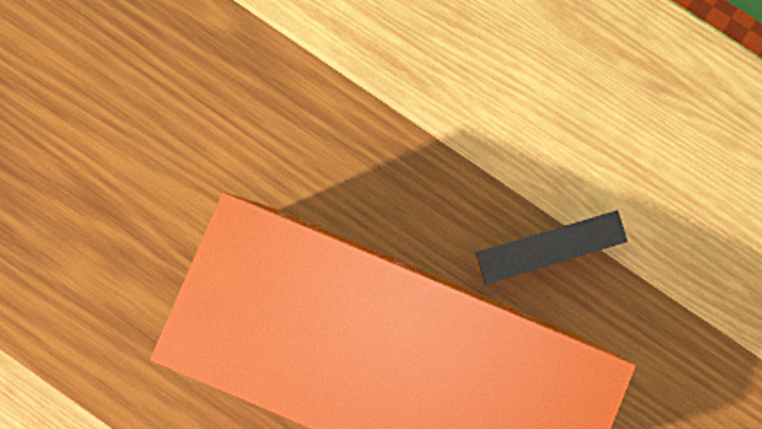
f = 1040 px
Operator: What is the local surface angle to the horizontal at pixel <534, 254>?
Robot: around 0°
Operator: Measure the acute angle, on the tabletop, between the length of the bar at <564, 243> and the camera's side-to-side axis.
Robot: around 16°
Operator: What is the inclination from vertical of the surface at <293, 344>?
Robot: around 90°
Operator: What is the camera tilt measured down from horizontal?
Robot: around 86°
